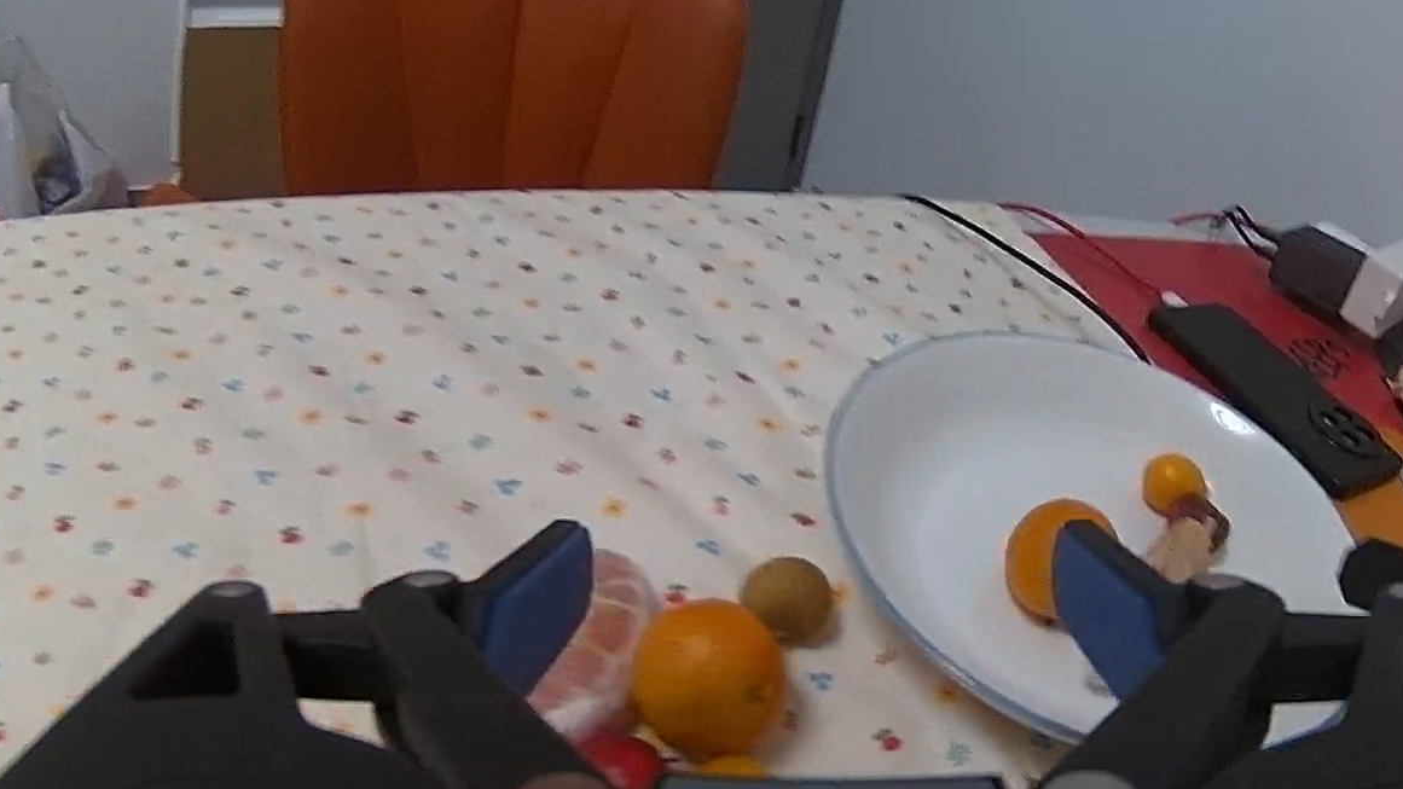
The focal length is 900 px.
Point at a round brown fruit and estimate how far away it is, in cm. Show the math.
Pixel: (790, 599)
Edges: (759, 564), (826, 632)
Span in pixels = √((826 − 759)² + (632 − 564)²) = 95 px
True span ≈ 2.9 cm
Depth = focal length × true span / span in pixels = 900 × 2.9 / 95 = 27.5 cm
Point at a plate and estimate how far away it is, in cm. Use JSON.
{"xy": [960, 434], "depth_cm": 34.9}
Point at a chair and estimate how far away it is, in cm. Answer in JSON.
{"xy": [512, 23], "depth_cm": 88.0}
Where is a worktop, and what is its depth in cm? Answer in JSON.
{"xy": [235, 361], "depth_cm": 30.8}
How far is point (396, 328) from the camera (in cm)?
34.9
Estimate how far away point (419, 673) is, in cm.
7.6
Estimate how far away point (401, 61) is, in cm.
83.2
